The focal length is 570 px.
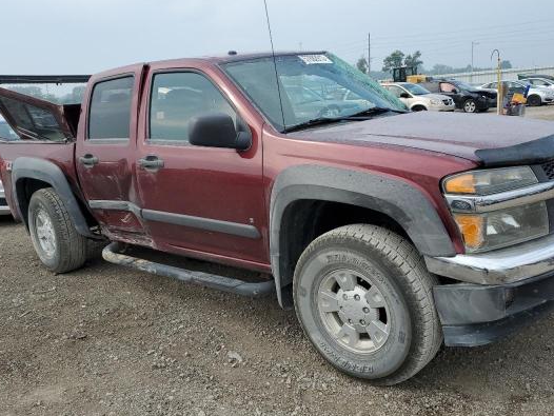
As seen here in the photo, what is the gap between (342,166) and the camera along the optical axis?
2.88 meters

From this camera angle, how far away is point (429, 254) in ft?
8.60

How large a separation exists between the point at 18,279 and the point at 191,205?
2.58 m

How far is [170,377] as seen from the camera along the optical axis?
3330 millimetres

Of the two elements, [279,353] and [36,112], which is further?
[36,112]

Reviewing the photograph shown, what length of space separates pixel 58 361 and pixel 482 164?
9.27ft

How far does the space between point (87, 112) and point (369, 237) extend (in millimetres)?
2844

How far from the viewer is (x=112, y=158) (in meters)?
4.26

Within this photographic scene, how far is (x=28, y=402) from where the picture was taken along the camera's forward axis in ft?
10.4

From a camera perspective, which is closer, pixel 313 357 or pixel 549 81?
pixel 313 357

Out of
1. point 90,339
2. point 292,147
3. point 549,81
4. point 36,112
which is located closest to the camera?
point 292,147

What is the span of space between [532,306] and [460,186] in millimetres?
660

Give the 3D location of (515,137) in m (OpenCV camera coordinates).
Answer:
(1.19, -0.35, 2.85)

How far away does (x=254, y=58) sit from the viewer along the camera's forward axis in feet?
12.7

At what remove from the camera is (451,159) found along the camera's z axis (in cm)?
259

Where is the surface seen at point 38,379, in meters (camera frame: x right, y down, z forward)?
(-1.44, 1.04, 3.44)

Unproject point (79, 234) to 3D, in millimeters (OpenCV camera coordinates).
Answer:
(-1769, 237, 5146)

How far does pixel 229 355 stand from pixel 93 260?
2.73m

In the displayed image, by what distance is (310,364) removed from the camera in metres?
3.34

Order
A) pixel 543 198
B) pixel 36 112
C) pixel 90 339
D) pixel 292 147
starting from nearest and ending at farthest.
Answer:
pixel 543 198, pixel 292 147, pixel 90 339, pixel 36 112

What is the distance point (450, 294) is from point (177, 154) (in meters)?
1.99

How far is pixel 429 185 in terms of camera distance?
8.53 ft

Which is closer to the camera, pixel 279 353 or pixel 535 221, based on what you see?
pixel 535 221
